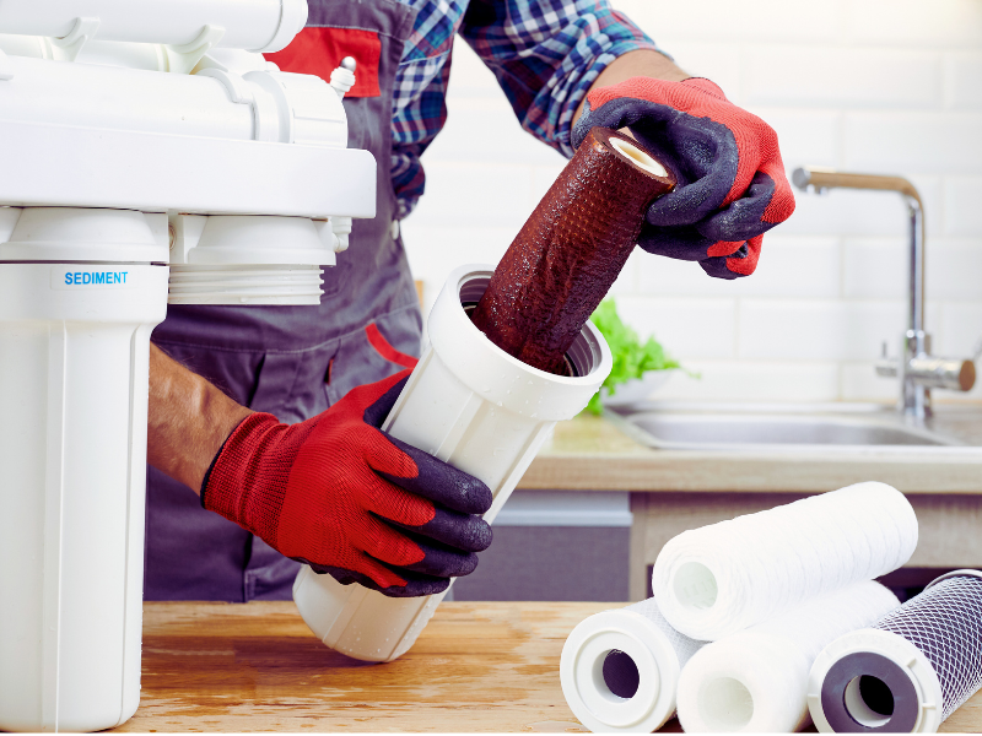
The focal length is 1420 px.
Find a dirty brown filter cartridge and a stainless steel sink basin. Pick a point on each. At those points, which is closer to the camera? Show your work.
Dirty brown filter cartridge: at (571, 250), depth ≈ 87.6 cm
Stainless steel sink basin: at (775, 427), depth ≈ 205.5 cm
Depths: 87.6 < 205.5
Closer: dirty brown filter cartridge
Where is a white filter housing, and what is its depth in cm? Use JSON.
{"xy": [463, 436], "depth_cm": 92.3}
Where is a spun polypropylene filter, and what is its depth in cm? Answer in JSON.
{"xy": [780, 557], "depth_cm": 87.8}
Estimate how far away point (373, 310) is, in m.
1.491
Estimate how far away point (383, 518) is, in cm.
94.1
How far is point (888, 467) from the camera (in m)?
1.543
